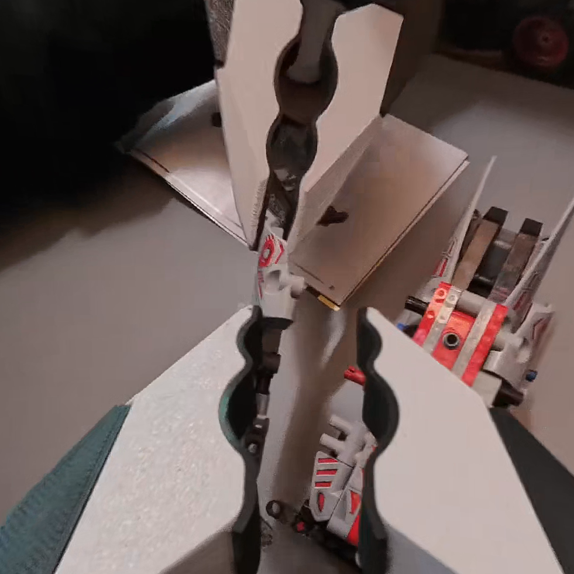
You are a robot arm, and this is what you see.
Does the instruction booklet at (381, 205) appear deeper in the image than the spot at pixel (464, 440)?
Yes.
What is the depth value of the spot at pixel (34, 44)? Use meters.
0.279m.
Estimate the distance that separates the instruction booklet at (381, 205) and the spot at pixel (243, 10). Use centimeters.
13.8cm.
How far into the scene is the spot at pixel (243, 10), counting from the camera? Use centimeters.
19.0cm.
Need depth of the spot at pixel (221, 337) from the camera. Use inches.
4.5in.
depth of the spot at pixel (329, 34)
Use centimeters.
19.3cm.
